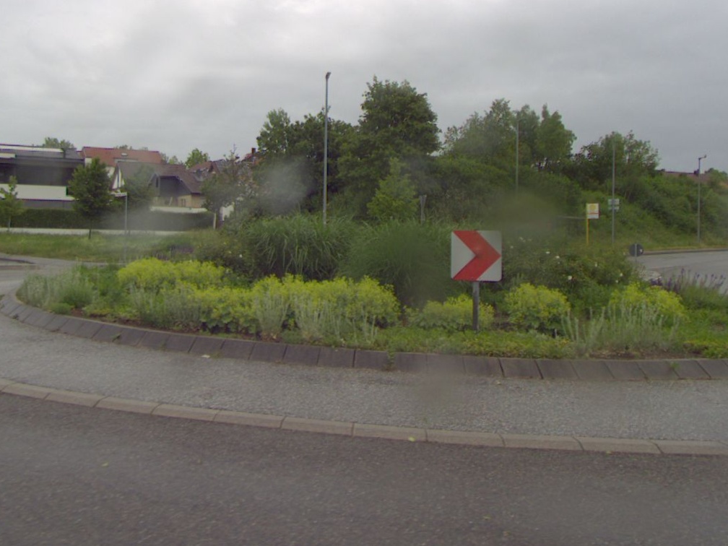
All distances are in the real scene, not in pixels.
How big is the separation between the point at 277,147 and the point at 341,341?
168ft

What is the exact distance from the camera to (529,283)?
30.9ft

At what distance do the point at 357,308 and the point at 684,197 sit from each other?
81.0 metres

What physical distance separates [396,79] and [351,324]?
41406 millimetres

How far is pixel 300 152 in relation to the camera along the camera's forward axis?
55.7m

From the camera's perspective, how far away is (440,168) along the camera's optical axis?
5090 centimetres

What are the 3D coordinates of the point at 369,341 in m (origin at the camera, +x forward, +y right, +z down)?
(7.20, 0.03, 0.65)

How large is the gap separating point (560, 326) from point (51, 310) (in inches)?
235

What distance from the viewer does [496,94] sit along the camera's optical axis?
56.2 m

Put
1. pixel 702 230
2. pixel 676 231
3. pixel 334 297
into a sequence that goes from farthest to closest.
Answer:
1. pixel 702 230
2. pixel 676 231
3. pixel 334 297

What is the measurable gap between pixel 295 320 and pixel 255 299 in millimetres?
806

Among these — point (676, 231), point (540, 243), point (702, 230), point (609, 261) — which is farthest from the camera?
point (702, 230)

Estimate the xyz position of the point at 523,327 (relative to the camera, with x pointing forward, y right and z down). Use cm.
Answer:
(827, 170, 56)

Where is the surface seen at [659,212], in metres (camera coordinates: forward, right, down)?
(74.59, 28.05, -5.81)

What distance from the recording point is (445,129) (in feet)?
228

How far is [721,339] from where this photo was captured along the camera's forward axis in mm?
8162

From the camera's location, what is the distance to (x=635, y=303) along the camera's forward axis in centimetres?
812

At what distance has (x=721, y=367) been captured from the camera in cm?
757

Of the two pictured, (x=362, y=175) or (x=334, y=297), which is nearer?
(x=334, y=297)

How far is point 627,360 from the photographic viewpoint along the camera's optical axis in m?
7.38

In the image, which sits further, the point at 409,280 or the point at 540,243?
the point at 540,243

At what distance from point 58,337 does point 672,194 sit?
77.3m

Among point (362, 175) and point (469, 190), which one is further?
point (469, 190)
